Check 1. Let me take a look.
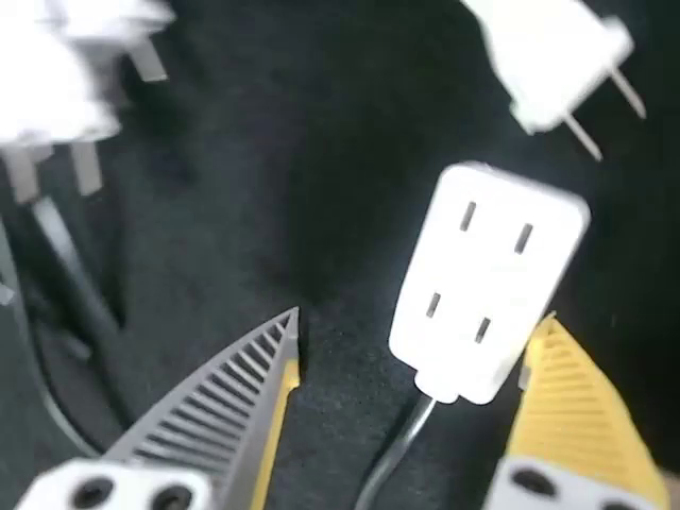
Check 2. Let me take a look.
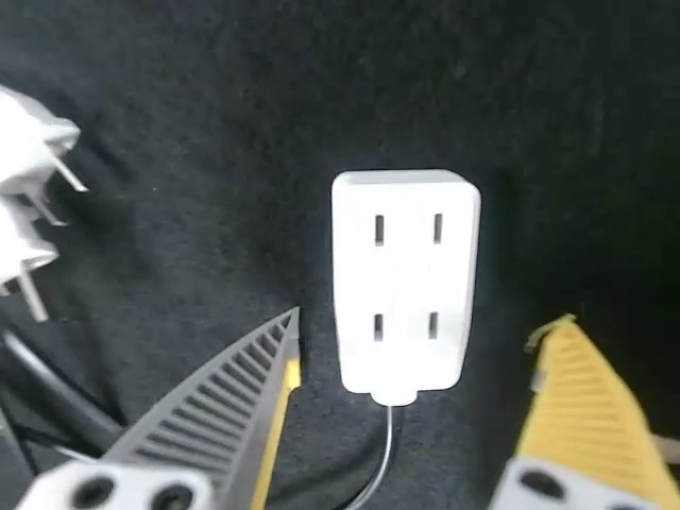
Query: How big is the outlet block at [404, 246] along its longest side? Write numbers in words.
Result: Six centimetres
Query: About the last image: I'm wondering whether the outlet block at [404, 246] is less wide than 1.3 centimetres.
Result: No
